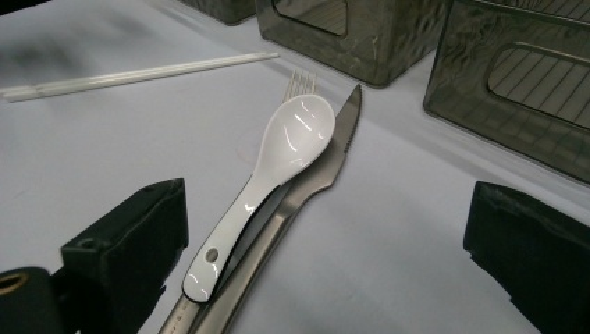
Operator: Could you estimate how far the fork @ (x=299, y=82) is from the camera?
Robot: 9.7 in
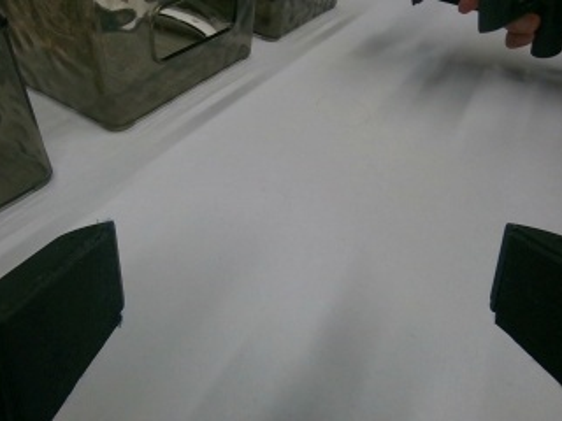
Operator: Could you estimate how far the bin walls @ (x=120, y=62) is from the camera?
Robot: 7.8 in
